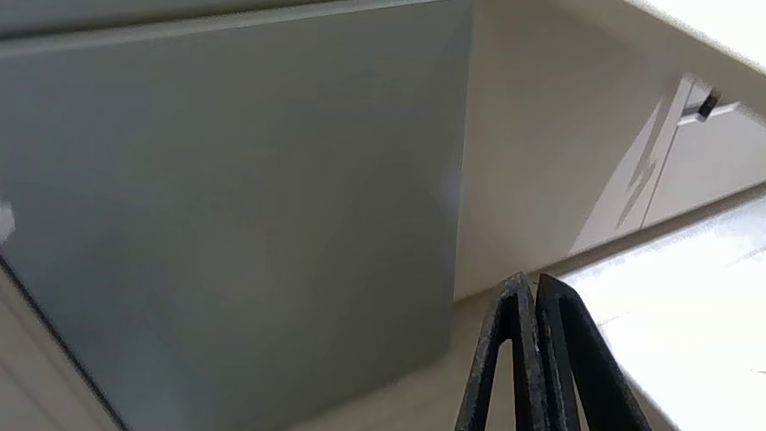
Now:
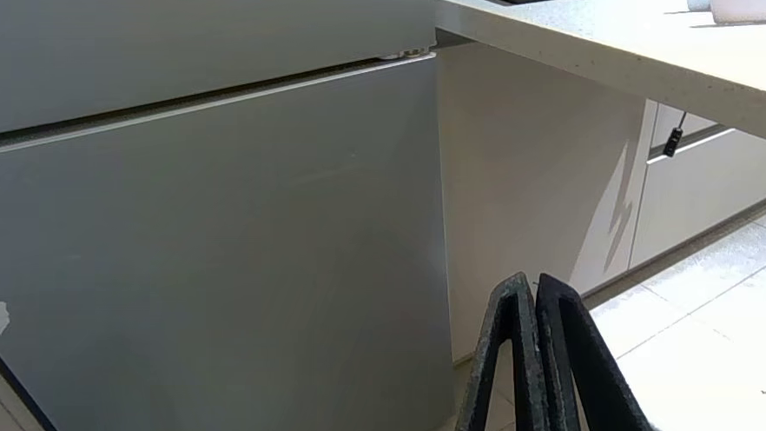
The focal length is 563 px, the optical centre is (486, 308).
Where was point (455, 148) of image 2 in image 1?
[483, 88]
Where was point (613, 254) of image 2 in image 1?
[628, 210]
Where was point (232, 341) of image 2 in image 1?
[236, 265]
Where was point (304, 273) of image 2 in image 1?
[314, 205]
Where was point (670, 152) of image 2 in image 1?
[703, 116]
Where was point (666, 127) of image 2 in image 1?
[704, 89]
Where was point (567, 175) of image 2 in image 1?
[594, 127]
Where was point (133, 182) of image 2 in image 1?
[145, 98]
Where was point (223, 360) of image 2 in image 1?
[226, 283]
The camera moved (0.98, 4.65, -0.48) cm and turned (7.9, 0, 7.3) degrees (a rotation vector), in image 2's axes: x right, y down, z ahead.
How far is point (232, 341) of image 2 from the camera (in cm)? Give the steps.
Same point in image 1: (236, 265)
Lens distortion: small
Corrected for the turn = (236, 265) rotated by (-7.9, 0, -7.3) degrees = (237, 375)
Shift in y = 375 - 341 = 34 px
Pixels from centre = 375 - 308 = 67 px
Depth = (focal length × move down - pixels from centre × move ahead) / shift = (563 × 4.65 - 67 × (-0.48)) / 34 = (2617.95 - (-32.16)) / 34 = 2650.11 / 34 = 77.9 cm
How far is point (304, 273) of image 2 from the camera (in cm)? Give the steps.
Same point in image 1: (314, 205)
Lens distortion: small
Corrected for the turn = (314, 205) rotated by (-7.9, 0, -7.3) degrees = (310, 306)
Shift in y = 306 - 273 = 33 px
Pixels from centre = 306 - 308 = -2 px
Depth = (focal length × move down - pixels from centre × move ahead) / shift = (563 × 4.65 - (-2) × (-0.48)) / 33 = (2617.95 - 0.96) / 33 = 2616.99 / 33 = 79.3 cm
